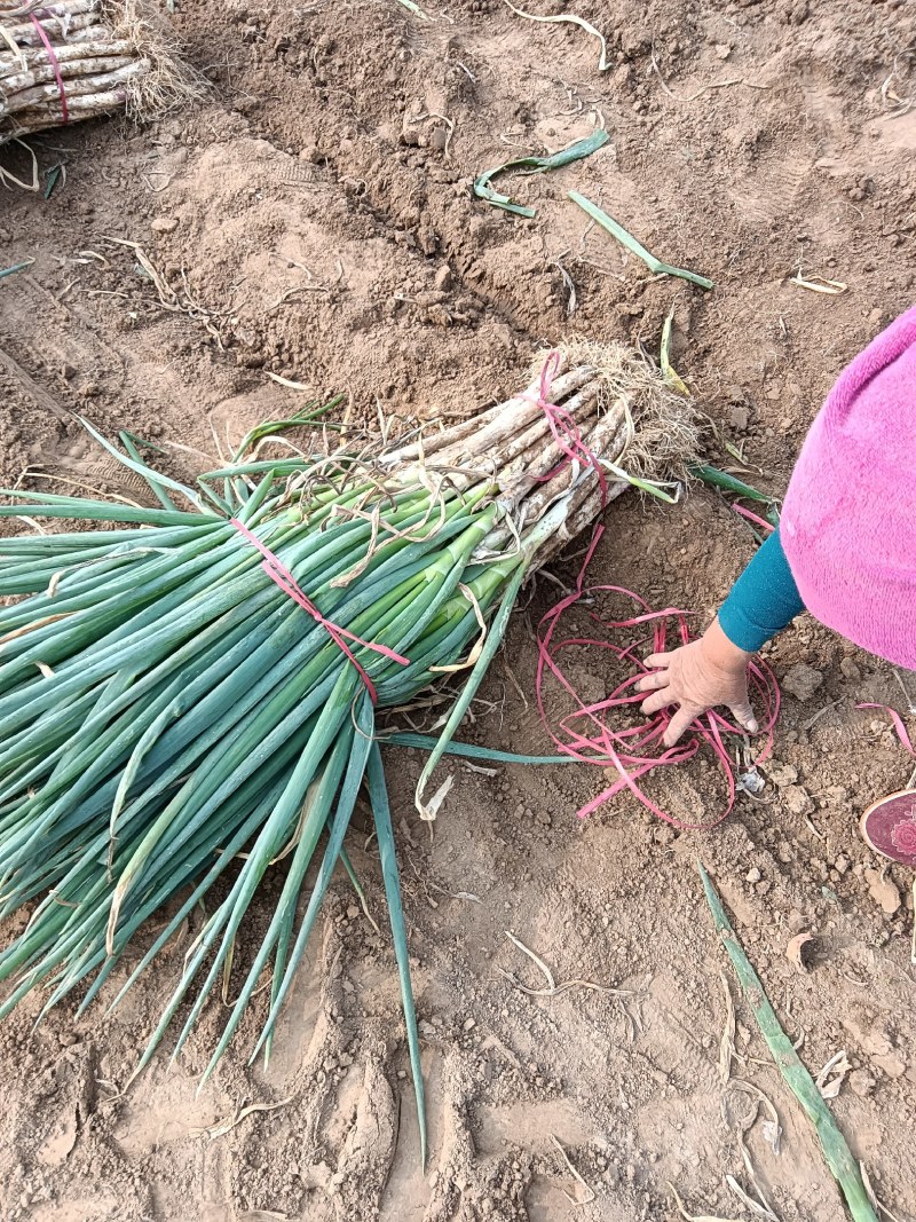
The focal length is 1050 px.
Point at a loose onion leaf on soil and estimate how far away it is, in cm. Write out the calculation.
Location: (636, 243)
Endpoints: (569, 196), (713, 288)
Size in the image = sqrt((713 - 569)**2 + (288 - 196)**2) = 171 px
Real size ~ 19.0 cm
Distance = focal length * real size / size in the image = 1050 * 19.0 / 171 = 116.7 cm
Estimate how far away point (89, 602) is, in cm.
79.2
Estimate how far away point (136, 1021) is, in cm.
79.2
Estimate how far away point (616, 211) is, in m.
1.207
